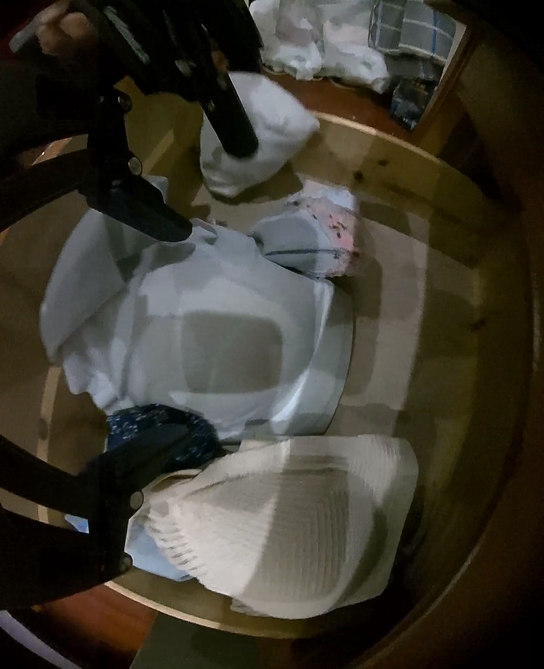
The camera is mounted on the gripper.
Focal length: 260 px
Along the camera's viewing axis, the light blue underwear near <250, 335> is 5in out.
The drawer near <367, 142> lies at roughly 6in from the camera.
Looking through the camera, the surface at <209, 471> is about 5in away.
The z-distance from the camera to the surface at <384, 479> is 5in.
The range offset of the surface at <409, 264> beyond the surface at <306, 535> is 3in.
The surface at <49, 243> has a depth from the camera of 3in.
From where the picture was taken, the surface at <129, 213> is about 3in away.
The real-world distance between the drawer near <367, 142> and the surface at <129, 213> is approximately 7in.
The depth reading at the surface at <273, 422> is 6in.
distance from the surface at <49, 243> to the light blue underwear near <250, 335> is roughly 4in
